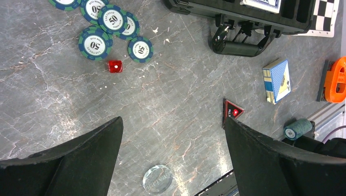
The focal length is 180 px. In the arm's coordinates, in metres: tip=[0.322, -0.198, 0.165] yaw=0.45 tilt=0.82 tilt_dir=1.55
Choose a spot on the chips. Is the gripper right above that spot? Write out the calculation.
Chips: pixel (110, 28)
Spot straight below the gripper: (132, 95)
Gap right in the image ≈ -0.029 m
Gap up in the image ≈ 0.098 m
Image right, in the arm's axes = (cos(yaw), sin(yaw)) = (cos(0.45), sin(0.45)) = (0.900, 0.435)
Image up, in the arm's axes = (-sin(yaw), cos(yaw)) = (-0.435, 0.900)
Move = gap right × image right + gap up × image up = -0.029 × (0.900, 0.435) + 0.098 × (-0.435, 0.900) = (-0.069, 0.076) m
New position = tip + move = (0.322, -0.198) + (-0.069, 0.076) = (0.253, -0.122) m
Length of the move = √((-0.069)² + 0.076²) = 0.103 m
Lined up (within 0.02 m)? 0.103 ≥ 0.02, so no
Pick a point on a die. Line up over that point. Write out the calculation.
Die: pixel (114, 66)
Spot straight below the gripper: (132, 95)
Gap right in the image ≈ -0.027 m
Gap up in the image ≈ 0.047 m
Image right, in the arm's axes = (cos(yaw), sin(yaw)) = (cos(0.45), sin(0.45)) = (0.900, 0.435)
Image up, in the arm's axes = (-sin(yaw), cos(yaw)) = (-0.435, 0.900)
Move = gap right × image right + gap up × image up = -0.027 × (0.900, 0.435) + 0.047 × (-0.435, 0.900) = (-0.045, 0.031) m
New position = tip + move = (0.322, -0.198) + (-0.045, 0.031) = (0.277, -0.167) m
Length of the move = √((-0.045)² + 0.031²) = 0.055 m
Lined up to begin with (within 0.02 m)? 0.055 ≥ 0.02, so no
